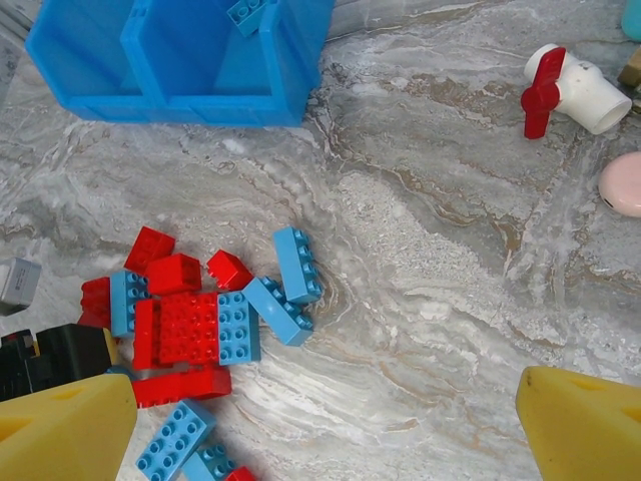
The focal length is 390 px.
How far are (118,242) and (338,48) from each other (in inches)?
12.94

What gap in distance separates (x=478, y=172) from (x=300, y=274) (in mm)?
176

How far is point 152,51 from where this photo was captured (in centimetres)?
37.5

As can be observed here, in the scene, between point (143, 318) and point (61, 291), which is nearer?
point (143, 318)

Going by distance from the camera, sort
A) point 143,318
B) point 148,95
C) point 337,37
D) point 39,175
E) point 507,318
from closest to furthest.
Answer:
point 507,318 < point 143,318 < point 148,95 < point 337,37 < point 39,175

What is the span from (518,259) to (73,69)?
521 millimetres

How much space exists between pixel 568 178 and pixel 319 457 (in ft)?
0.99

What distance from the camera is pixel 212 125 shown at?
45.1 cm

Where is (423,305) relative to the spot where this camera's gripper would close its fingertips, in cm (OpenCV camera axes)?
(8.2, 1.7, 22.8)

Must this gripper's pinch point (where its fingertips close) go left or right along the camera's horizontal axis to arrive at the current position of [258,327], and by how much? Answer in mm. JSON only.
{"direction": "left", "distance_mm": 59}

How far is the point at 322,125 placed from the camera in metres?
0.40

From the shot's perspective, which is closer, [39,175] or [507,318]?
[507,318]

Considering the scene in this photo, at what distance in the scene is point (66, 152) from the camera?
1.709 ft

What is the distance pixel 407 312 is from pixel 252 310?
13.6 cm

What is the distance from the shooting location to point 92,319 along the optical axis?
38.6 centimetres

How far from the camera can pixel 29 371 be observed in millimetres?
297

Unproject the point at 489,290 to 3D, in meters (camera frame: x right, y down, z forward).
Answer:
(0.133, 0.039, 0.309)

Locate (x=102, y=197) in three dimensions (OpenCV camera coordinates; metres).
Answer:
(-0.268, -0.053, 0.475)

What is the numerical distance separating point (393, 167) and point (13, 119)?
0.58 m

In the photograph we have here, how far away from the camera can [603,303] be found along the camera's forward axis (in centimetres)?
28.1

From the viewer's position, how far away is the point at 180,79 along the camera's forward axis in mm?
413

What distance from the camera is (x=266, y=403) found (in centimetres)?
34.0

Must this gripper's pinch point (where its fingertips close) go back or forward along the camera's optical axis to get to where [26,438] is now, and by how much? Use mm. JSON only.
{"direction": "back", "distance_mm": 30}

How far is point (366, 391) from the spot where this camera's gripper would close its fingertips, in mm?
242

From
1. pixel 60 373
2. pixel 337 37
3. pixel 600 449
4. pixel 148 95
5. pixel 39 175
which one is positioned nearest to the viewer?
pixel 600 449

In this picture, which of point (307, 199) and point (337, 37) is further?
point (337, 37)

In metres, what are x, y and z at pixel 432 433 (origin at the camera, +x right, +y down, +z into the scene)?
(0.083, 0.145, 0.293)
